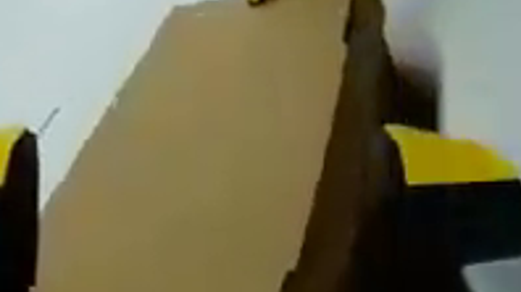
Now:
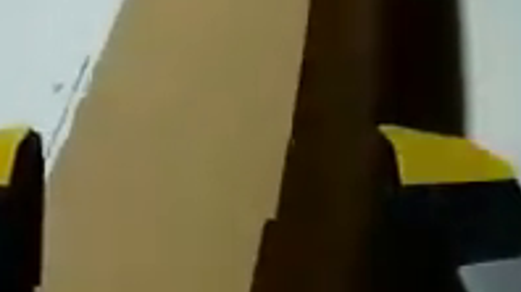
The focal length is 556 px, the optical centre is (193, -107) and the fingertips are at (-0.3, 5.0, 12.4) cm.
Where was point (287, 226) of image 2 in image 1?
[301, 278]
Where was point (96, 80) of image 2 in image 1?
[102, 128]
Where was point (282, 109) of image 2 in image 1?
[309, 185]
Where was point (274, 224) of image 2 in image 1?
[293, 275]
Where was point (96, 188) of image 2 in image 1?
[98, 222]
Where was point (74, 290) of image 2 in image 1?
out of view
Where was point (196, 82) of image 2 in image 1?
[221, 152]
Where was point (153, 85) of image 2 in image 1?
[174, 147]
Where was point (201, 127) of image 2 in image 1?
[225, 191]
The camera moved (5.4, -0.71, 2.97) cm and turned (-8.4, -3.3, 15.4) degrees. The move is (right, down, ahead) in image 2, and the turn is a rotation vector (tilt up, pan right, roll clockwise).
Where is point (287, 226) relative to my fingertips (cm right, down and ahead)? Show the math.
Match in image 1: (301, 278)
Lens distortion: too large to triangulate
Estimated depth ≈ 15.7 cm
Right of the camera ≈ 3.1 cm
Down from the camera ≈ 11.0 cm
From the fingertips = (right, down, depth) - fingertips = (3.1, 11.0, 15.7) - (-0.3, 5.0, 12.4) = (3.4, 6.0, 3.3) cm
If I closed now, would that point be between the fingertips? no
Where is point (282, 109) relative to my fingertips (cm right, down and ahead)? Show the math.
Match in image 1: (309, 185)
Lens distortion: too large to triangulate
Estimated depth ≈ 19.0 cm
Right of the camera ≈ 3.3 cm
Down from the camera ≈ 7.9 cm
From the fingertips = (right, down, depth) - fingertips = (3.3, 7.9, 19.0) - (-0.3, 5.0, 12.4) = (3.6, 2.9, 6.6) cm
If I closed now, would that point be between the fingertips? no
